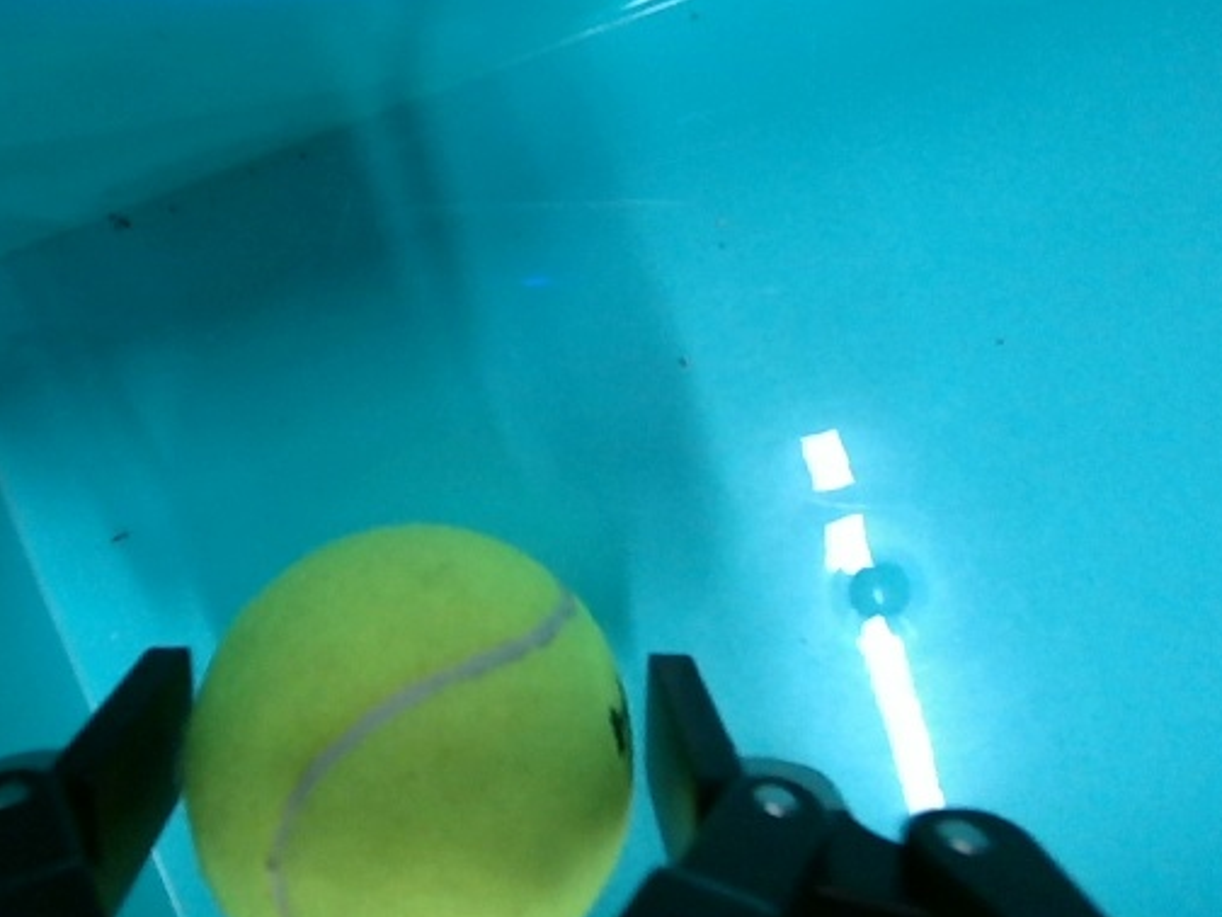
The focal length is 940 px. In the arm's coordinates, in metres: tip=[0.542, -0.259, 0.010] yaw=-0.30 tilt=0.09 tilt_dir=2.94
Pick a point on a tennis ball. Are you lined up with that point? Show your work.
Tennis ball: at (410, 750)
Going straight down, the gripper lands at: (426, 689)
Offset right in the picture: about 0.005 m
Offset up in the picture: about 0.017 m (measured in the arm's xy plane; from this camera angle, the point appears below the landing spot)
Picture right, in the arm's axes = (cos(yaw), sin(yaw)) = (cos(-0.30), sin(-0.30)) = (0.955, -0.296)
Picture up, in the arm's axes = (-sin(yaw), cos(yaw)) = (0.296, 0.955)
Move = offset right * picture right + offset up * picture up = 0.005 * (0.955, -0.296) + 0.017 * (0.296, 0.955) = (0.010, 0.015) m
New position = tip + move = (0.542, -0.259) + (0.010, 0.015) = (0.552, -0.244) m
Length of the move = sqrt(0.010^2 + 0.015^2) = 0.018 m
Lined up (within 0.02 m)? 0.018 < 0.02, so yes
